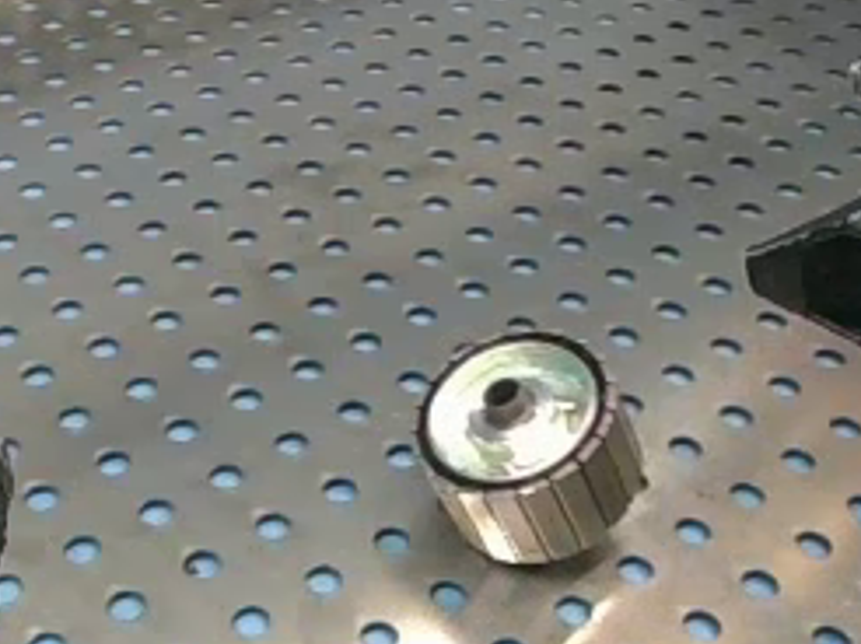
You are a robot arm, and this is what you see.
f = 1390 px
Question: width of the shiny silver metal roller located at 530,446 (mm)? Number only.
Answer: 37

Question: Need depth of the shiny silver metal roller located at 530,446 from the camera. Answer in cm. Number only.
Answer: 25.0

